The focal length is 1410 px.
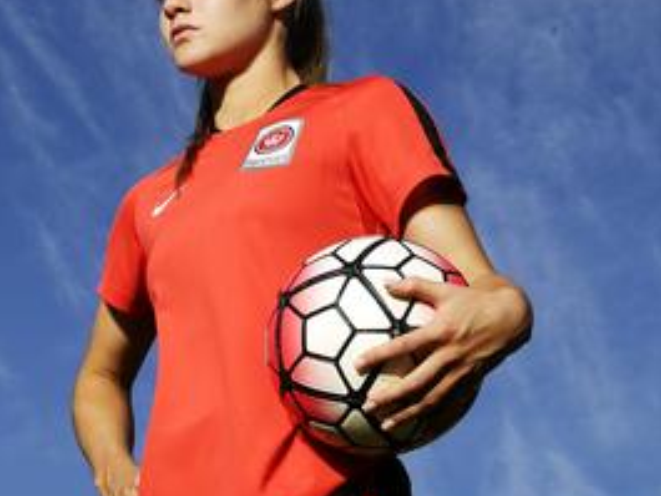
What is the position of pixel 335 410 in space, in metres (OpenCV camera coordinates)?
(0.01, 0.33, 2.88)

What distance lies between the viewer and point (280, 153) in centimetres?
340

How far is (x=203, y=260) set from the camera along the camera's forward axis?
11.0ft

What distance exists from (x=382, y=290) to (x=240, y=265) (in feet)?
1.59

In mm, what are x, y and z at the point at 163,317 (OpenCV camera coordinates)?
(-411, 172, 3464)

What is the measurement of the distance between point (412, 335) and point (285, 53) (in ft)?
4.53

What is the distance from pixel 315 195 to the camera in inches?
131

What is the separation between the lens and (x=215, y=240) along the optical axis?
3331 mm

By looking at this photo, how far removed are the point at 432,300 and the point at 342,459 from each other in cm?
41

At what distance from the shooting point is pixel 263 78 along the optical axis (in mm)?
3848

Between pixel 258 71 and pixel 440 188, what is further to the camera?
pixel 258 71

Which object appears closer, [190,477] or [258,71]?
[190,477]

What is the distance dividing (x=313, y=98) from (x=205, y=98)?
0.52 metres

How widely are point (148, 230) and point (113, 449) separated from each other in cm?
59

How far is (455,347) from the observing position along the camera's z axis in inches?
111

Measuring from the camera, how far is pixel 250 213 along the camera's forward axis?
10.9 feet

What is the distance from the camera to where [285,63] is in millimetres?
3922

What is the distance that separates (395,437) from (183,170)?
1.18m

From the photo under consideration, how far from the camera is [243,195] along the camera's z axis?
11.0 feet

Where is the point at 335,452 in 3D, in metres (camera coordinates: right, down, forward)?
(0.01, 0.43, 3.00)
